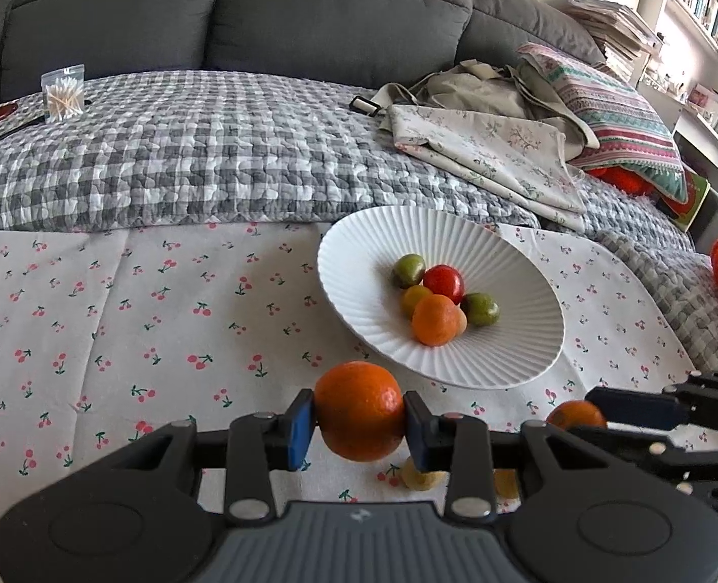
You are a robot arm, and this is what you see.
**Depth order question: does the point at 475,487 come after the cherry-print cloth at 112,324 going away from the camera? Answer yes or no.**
no

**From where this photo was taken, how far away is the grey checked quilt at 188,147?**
34.7 centimeters

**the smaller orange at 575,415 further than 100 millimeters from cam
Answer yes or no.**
yes

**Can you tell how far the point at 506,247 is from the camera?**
36.1 centimeters

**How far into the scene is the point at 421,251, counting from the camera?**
36.0 centimeters

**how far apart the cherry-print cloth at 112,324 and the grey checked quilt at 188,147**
20.4 centimeters

